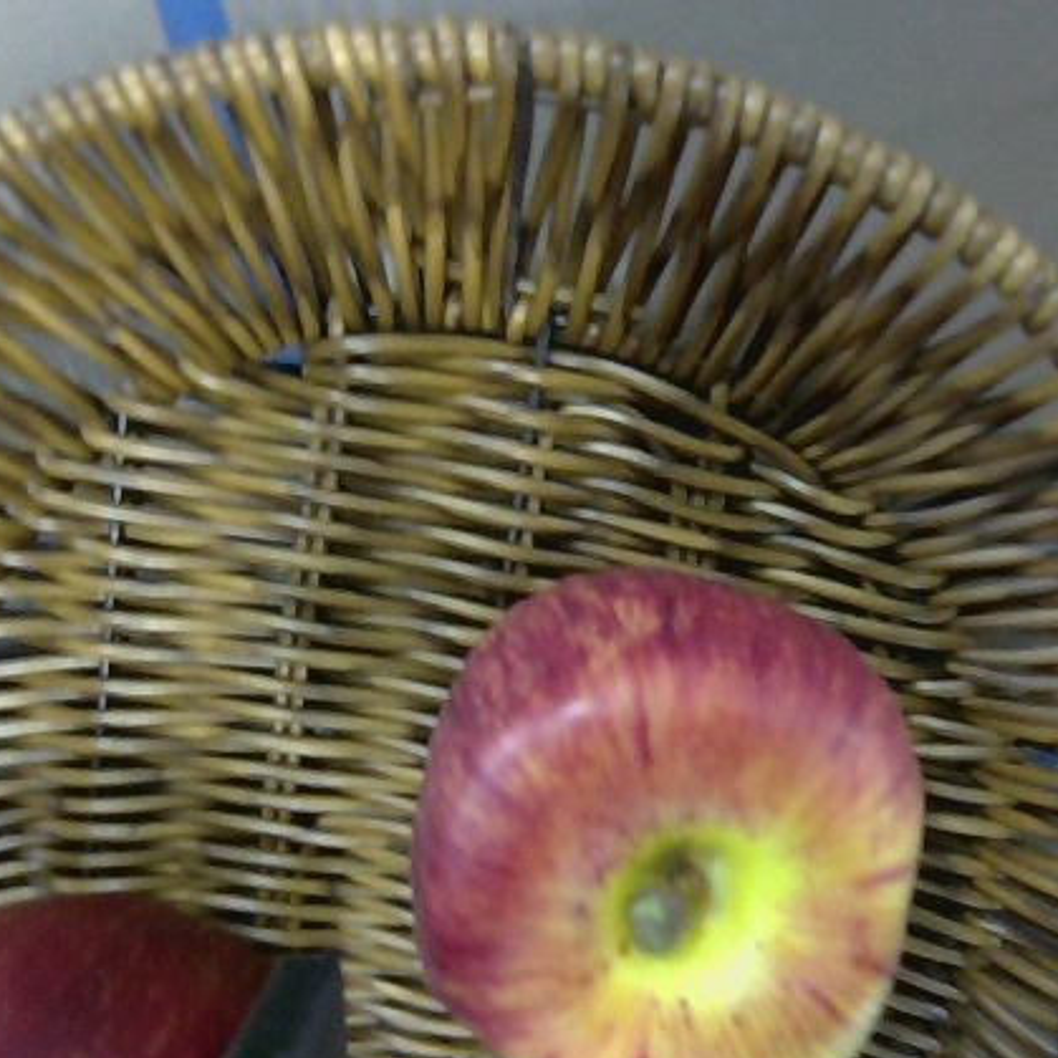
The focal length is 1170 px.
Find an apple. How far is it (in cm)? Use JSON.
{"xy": [665, 847], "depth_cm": 13.1}
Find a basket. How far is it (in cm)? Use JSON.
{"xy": [261, 354], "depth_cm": 18.0}
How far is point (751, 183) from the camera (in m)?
0.147
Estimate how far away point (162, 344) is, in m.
0.177
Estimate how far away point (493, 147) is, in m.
0.149
